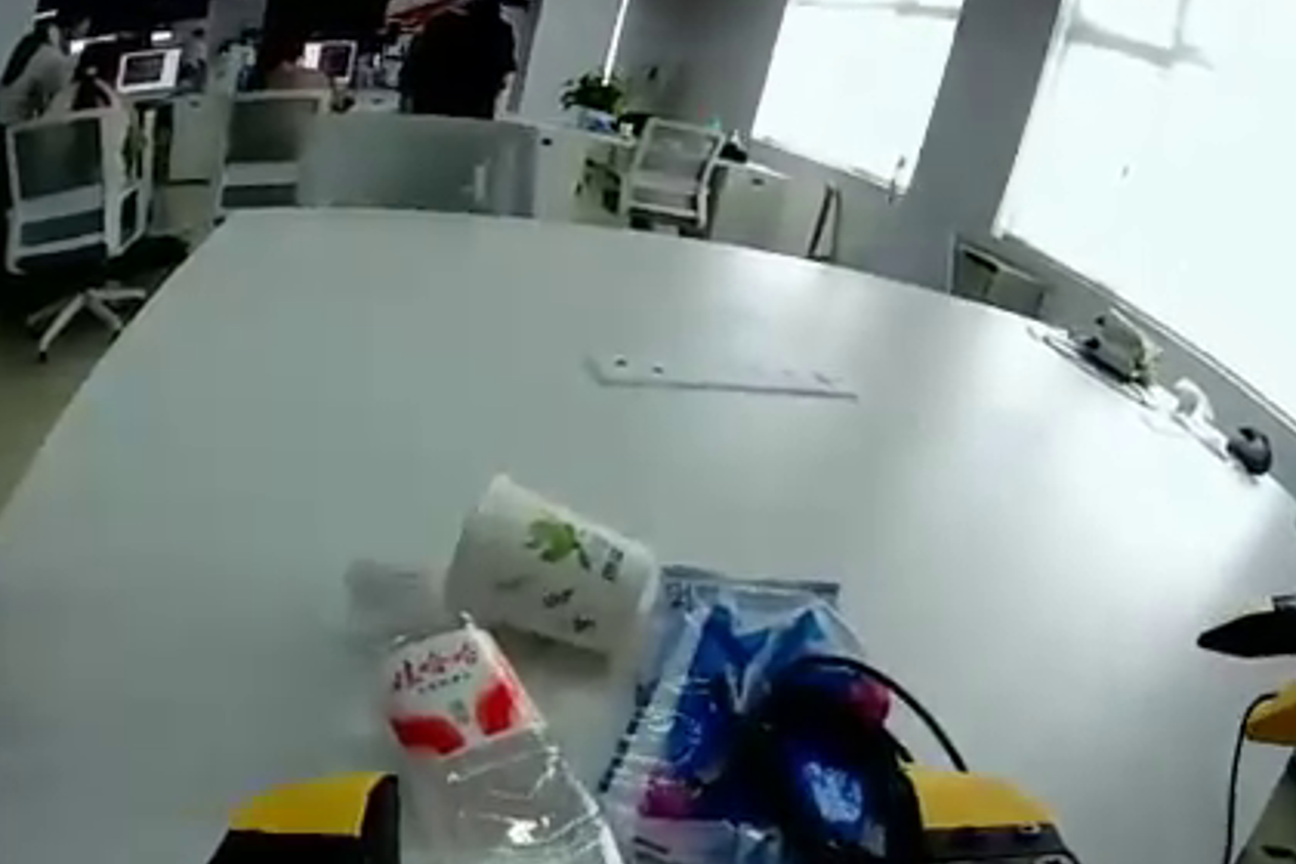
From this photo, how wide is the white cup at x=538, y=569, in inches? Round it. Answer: 2 inches
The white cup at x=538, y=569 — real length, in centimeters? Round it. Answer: 8 centimeters
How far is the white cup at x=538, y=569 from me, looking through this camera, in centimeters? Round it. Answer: 27 centimeters
